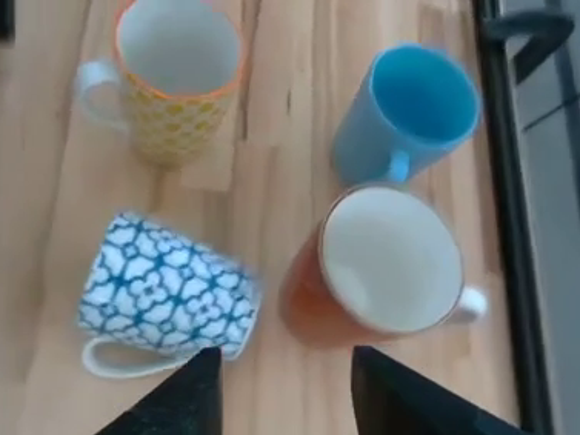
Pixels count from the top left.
Hit the patterned blue-and-white mug @ column 173, row 298 sideways toward the nearest side edge of the frame. Which way is that, right or left?
Answer: left
Scanning the photo from left to right, which object comes up first: the pale mug @ column 374, row 286 or the patterned blue-and-white mug @ column 173, row 298?
Answer: the patterned blue-and-white mug
If the picture stays fixed, which way must the frame move to put the yellow patterned mug @ column 176, row 69 in the centre, right or left?
Answer: left
